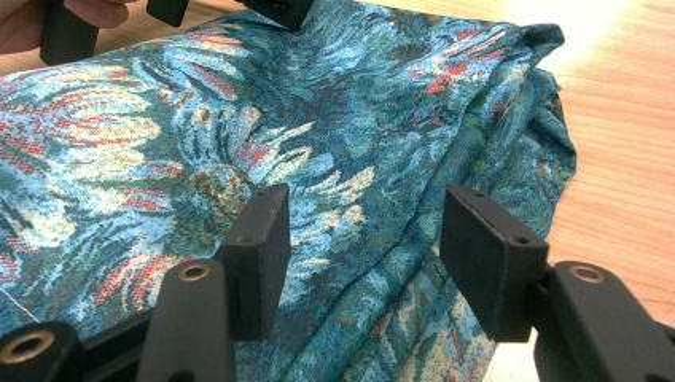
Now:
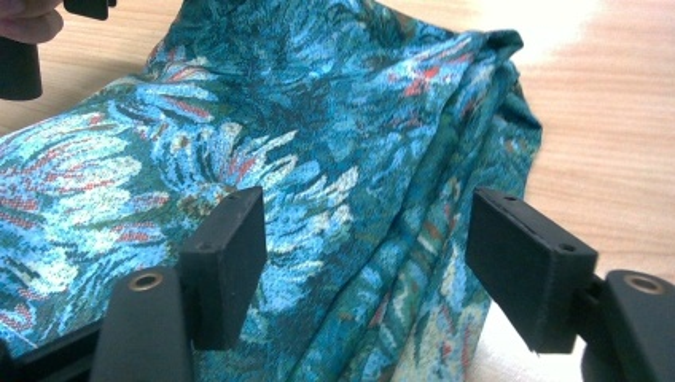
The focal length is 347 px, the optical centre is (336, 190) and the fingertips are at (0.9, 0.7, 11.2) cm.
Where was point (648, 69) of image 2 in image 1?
out of view
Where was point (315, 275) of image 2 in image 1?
[320, 272]
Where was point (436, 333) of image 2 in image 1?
[442, 359]
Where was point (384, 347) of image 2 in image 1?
[383, 362]
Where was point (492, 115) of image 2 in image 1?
[525, 129]
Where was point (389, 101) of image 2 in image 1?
[410, 97]
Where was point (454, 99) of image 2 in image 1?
[482, 99]
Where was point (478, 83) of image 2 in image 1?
[510, 83]
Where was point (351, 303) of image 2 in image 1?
[353, 307]
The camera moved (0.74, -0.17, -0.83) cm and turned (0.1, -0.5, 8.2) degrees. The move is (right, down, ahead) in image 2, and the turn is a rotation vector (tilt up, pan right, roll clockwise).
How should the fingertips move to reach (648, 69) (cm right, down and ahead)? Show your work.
In image 1: out of view, so can't triangulate
Depth ≈ 17.8 cm
Right of the camera = (x - centre x) · depth / focal length = (648 - 336) · 17.8 / 347 = 16.0 cm
Down from the camera = (y - centre y) · depth / focal length = (69 - 190) · 17.8 / 347 = -6.2 cm
From the fingertips = (right, down, depth) - fingertips = (16.0, -6.2, 17.8) - (0.9, 0.7, 11.2) = (15.1, -6.9, 6.6) cm
Would closing now pinch that exact spot? no
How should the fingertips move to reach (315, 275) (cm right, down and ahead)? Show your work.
In image 1: (320, 272)
Lens distortion: small
Corrected for the turn = (320, 272) rotated by (-0.1, 0.5, -8.2) degrees = (335, 274)
Disparity in x = 335 - 315 = 20 px
Pixels from centre = 335 - 336 = -1 px
Depth = (focal length · move right - pixels from centre · move ahead) / disparity = (347 · 0.74 - (-1) · (-0.83)) / 20 = (256.78 - 0.83) / 20 = 255.95 / 20 = 12.8 cm
Right of the camera = (x - centre x) · depth / focal length = (315 - 336) · 12.8 / 347 = -0.8 cm
Down from the camera = (y - centre y) · depth / focal length = (275 - 190) · 12.8 / 347 = 3.1 cm
From the fingertips = (right, down, depth) - fingertips = (-0.8, 3.1, 12.8) - (0.9, 0.7, 11.2) = (-1.7, 2.4, 1.6) cm
Would closing now pinch that exact spot? no
